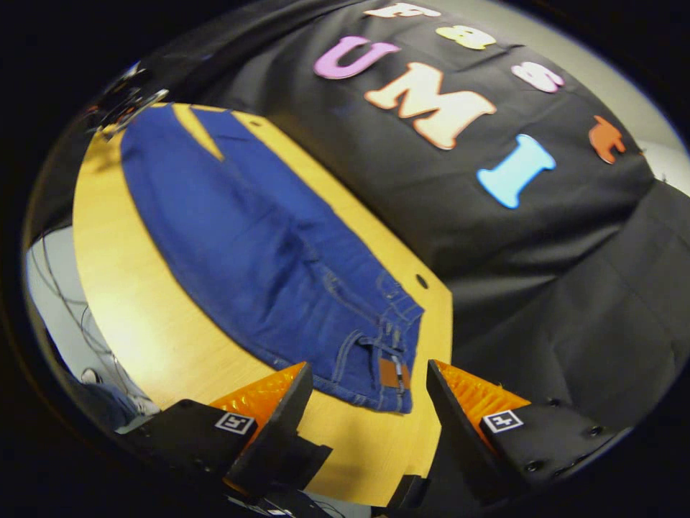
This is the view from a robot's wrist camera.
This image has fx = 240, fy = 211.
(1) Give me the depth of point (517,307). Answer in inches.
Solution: 24 in
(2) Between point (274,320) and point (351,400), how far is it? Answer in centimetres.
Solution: 13 cm
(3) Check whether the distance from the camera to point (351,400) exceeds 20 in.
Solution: nope
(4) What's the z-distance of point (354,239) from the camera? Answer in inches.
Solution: 19 in
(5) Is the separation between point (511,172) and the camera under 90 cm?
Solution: yep
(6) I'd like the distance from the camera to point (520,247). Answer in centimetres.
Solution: 55 cm
